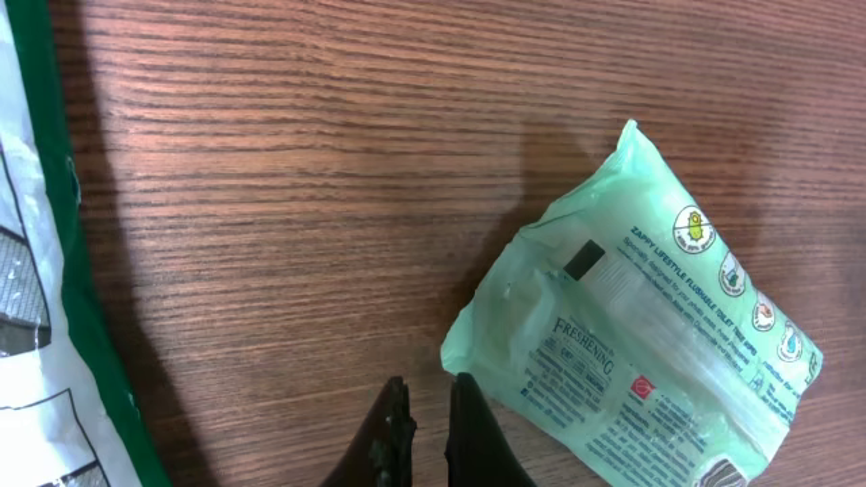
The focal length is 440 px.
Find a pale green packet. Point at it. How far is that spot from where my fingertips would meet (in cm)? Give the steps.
Where the fingertips would meet: pixel (429, 400), depth: about 9.5 cm
Pale green packet: pixel (620, 336), depth: about 11.4 cm
Forward = object depth - fingertip depth = 11.4 - 9.5 = 1.9 cm
Right of the fingertips: about 5.0 cm
Down from the fingertips: about -1.0 cm
Total distance = sqrt(forward^2 + right^2 + down^2) = sqrt(1.9^2 + 5.0^2 + (-1.0)^2) = 5.4 cm
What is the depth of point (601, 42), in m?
0.128
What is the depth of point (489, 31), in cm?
11.6
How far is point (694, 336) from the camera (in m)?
0.118
